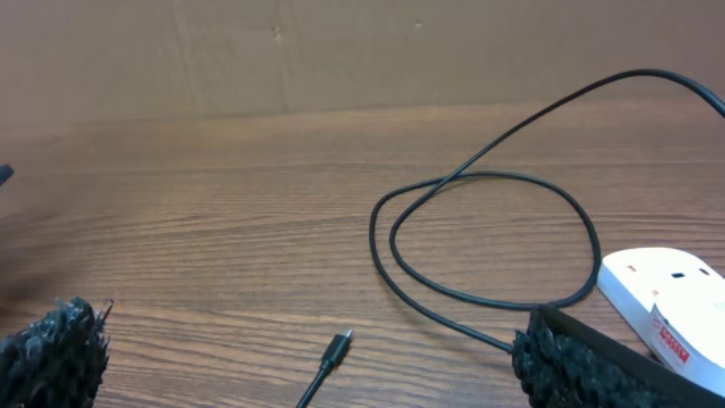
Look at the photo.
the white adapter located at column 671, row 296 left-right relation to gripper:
right
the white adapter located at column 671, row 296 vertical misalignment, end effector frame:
10.4 centimetres down
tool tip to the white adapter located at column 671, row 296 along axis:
12.9 centimetres
